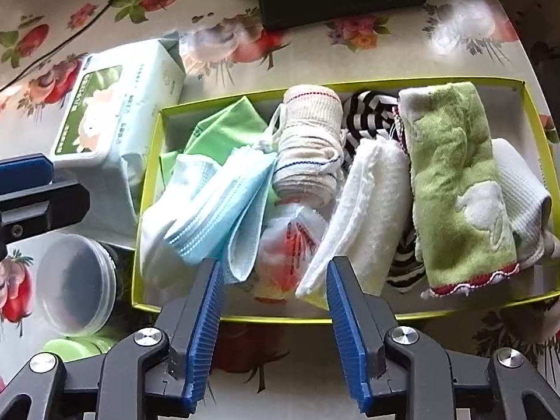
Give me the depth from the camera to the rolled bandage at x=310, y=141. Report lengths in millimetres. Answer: 212 mm
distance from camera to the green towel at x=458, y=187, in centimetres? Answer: 16.1 cm
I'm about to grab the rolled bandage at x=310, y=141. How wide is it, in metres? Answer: 0.042 m
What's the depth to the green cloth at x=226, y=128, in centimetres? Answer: 25.2 cm
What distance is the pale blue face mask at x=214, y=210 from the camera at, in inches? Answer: 7.3 in
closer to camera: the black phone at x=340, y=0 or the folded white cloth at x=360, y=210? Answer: The folded white cloth
